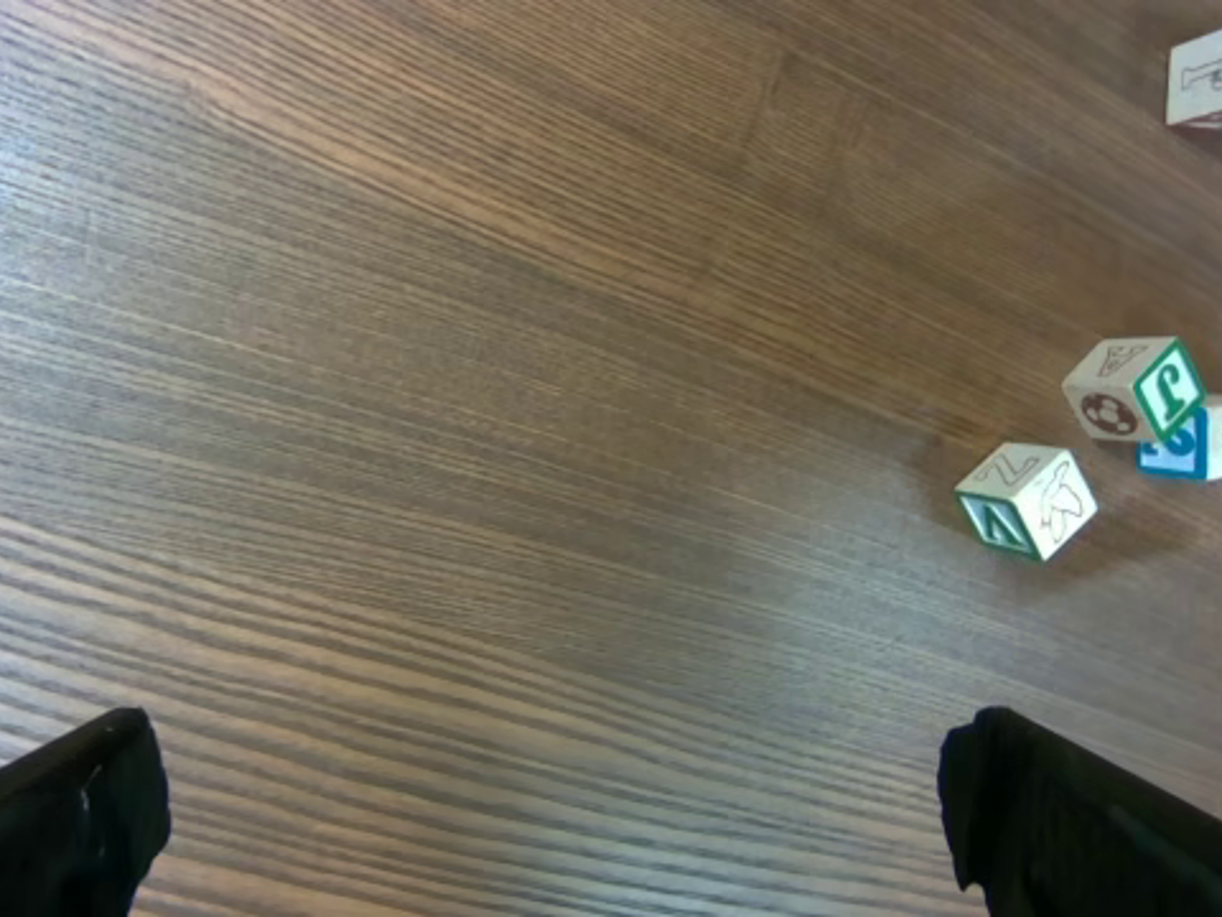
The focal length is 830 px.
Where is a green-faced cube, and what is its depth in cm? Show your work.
Position in the image: (1134, 390)
Edge pixels: (1134, 340), (1134, 439)
Apparent span = 439 - 340 = 99 px
Physical span ~ 3.8 cm
Distance from the camera = focal length * physical span / apparent span = 830 * 3.8 / 99 = 31.9 cm
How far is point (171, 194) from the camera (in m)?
0.227
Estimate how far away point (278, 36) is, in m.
0.232
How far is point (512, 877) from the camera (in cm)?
27.8
